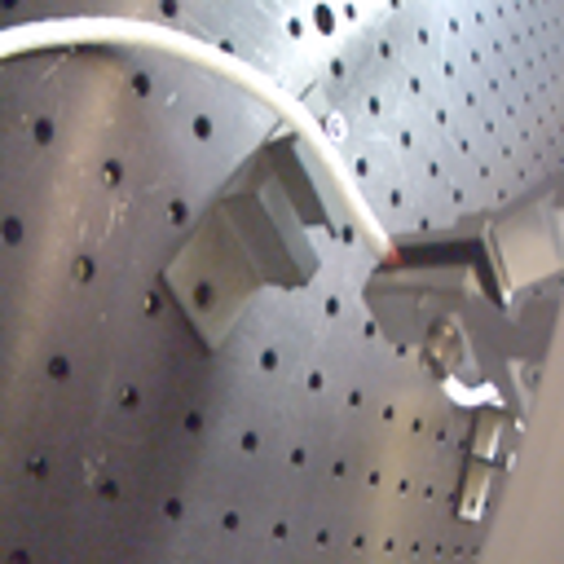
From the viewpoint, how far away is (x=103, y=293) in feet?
0.455

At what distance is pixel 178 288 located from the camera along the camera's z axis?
0.150 metres

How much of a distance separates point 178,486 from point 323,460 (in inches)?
2.66

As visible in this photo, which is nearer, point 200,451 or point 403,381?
point 200,451

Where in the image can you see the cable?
(332, 174)

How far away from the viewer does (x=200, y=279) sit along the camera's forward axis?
0.155 m

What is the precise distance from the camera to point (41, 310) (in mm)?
127

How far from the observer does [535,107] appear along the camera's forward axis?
317 mm

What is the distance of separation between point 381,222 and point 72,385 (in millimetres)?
143

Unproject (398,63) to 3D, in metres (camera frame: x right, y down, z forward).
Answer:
(0.056, -0.083, 0.217)

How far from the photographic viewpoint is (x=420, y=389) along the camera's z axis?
0.234m

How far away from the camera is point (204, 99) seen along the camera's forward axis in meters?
0.157

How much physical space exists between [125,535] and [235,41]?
0.456 feet

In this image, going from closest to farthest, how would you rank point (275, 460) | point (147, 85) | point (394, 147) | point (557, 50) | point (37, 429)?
point (37, 429) → point (147, 85) → point (275, 460) → point (394, 147) → point (557, 50)

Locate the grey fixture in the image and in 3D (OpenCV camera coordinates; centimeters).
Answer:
(253,253), at (-1.1, -0.8, 16.2)

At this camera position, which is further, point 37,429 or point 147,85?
point 147,85

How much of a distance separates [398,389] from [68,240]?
160 millimetres

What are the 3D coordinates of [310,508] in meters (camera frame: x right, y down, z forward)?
(0.011, 0.073, 0.191)

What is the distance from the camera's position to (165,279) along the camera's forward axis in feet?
0.486
